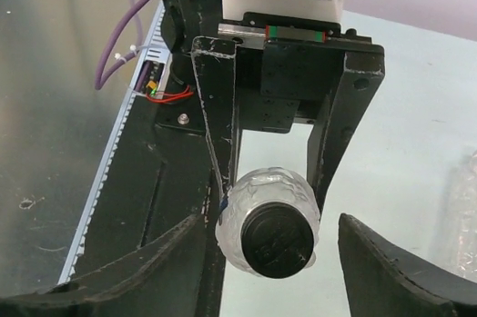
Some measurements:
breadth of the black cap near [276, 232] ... 1.1 in
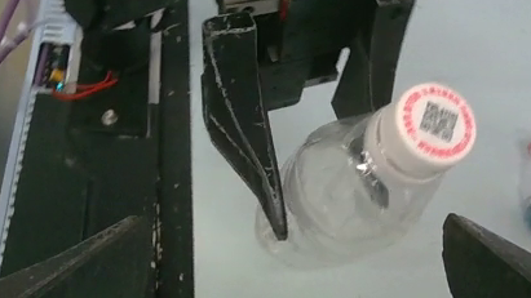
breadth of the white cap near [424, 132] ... 1.4 in
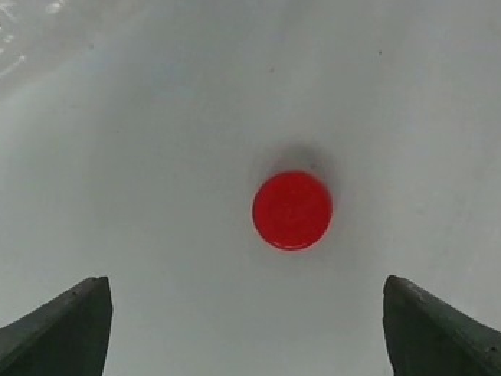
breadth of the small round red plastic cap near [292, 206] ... 1.2 in
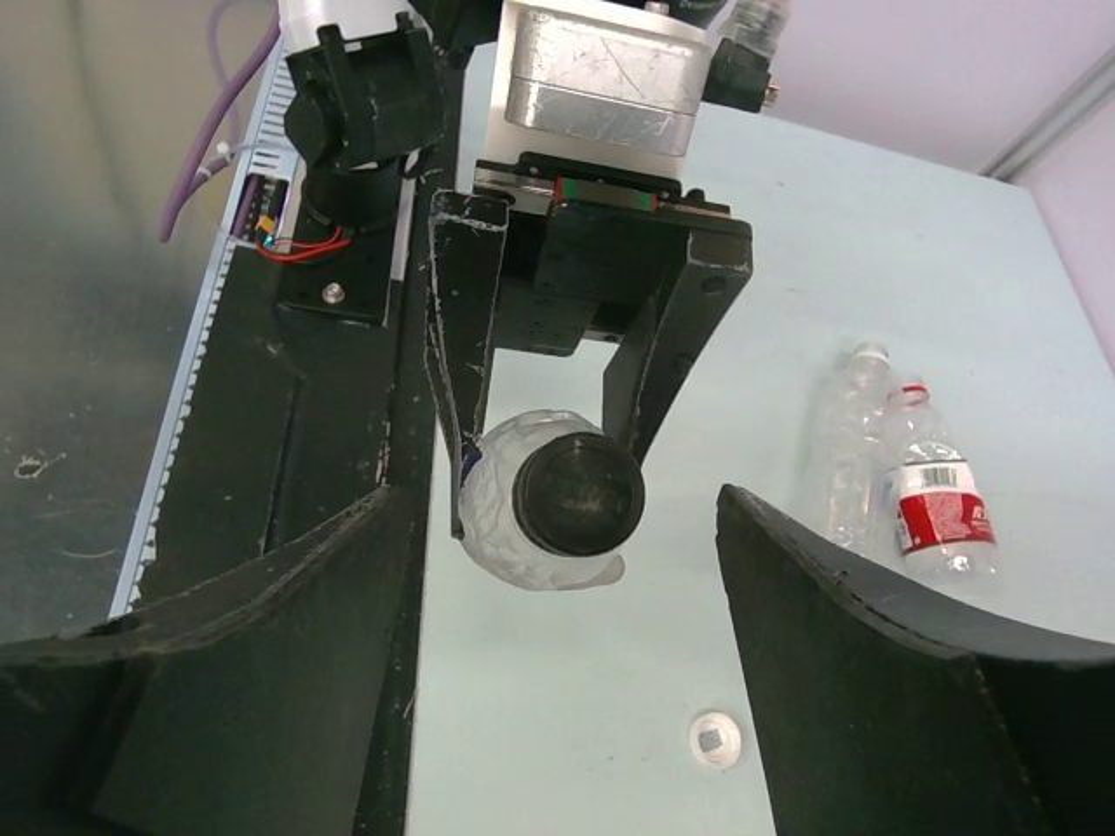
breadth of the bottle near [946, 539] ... 2.4 in
